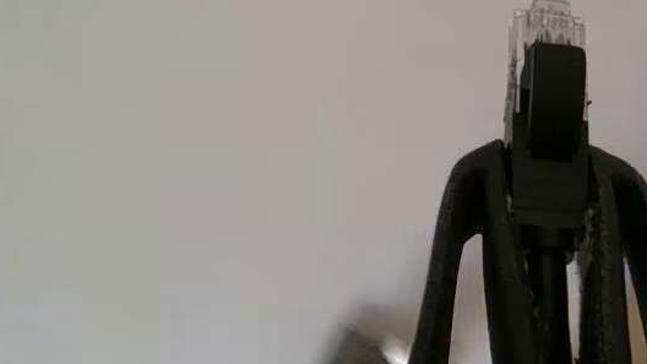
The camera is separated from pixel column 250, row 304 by 48.0 cm.
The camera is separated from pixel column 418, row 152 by 47.8 cm.
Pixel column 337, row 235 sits 48.1 cm from the camera.
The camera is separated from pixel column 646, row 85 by 50.6 cm.
